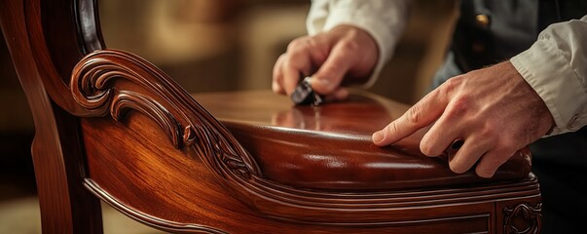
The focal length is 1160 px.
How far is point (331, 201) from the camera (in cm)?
116.0
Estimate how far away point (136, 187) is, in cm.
125.6
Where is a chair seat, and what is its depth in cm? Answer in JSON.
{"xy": [338, 143], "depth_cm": 119.8}
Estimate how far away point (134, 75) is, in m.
1.180
